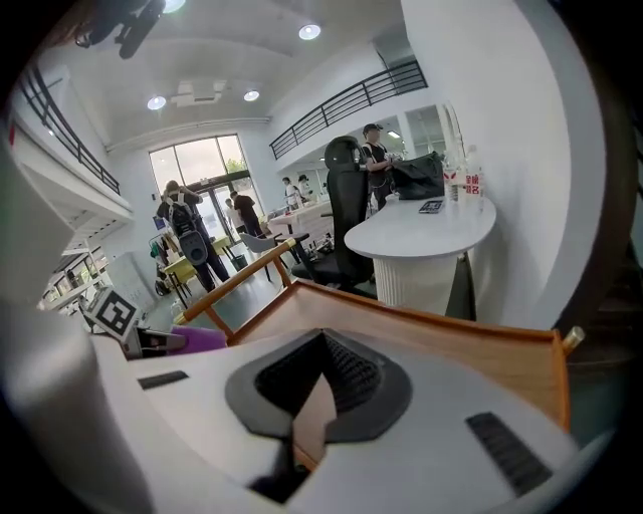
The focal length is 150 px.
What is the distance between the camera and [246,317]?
1.47 meters

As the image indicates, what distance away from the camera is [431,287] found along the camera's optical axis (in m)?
0.36

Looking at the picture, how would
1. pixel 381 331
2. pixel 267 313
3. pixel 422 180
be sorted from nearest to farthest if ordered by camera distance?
pixel 381 331, pixel 267 313, pixel 422 180

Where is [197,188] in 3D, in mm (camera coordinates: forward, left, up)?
(3698, 3859, 2020)

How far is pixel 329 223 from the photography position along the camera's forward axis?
1.87 m

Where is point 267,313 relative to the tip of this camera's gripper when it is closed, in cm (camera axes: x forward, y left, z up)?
(29.4, 14.7, -11.8)

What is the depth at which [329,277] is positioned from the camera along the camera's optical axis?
2.992 ft

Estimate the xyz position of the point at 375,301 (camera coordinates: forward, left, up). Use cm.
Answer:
(30.4, -11.2, -10.2)

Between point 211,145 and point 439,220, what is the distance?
242.53 inches

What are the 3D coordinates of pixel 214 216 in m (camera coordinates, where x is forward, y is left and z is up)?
(4.199, 3.449, 1.190)

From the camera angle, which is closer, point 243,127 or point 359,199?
point 359,199

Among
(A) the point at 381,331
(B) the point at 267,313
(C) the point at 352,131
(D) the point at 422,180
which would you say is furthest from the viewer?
(C) the point at 352,131

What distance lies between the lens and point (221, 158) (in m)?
3.95

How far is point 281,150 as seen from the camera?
4.66 meters

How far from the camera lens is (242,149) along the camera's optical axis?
13.769 ft

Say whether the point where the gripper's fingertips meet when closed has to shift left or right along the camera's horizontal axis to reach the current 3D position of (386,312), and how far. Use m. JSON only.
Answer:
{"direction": "right", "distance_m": 0.134}

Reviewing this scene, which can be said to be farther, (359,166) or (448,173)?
(359,166)

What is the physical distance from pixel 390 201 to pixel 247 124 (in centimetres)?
608.7

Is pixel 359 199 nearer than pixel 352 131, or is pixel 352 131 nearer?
pixel 359 199

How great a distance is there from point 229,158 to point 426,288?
604.8 cm

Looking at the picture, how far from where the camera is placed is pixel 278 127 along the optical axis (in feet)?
14.07

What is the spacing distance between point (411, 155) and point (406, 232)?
3.54 metres

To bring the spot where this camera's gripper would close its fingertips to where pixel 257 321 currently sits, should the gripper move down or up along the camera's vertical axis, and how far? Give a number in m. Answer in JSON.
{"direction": "down", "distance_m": 0.136}

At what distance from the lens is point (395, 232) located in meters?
0.41

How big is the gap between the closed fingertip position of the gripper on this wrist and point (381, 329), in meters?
0.21

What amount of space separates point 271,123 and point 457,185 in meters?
6.32

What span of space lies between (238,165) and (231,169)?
0.29 m
